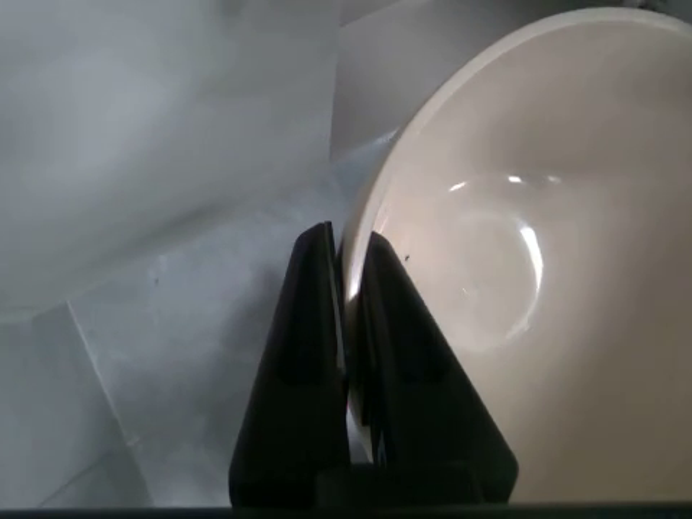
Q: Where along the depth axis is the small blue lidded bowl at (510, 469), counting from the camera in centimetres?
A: small blue lidded bowl not visible
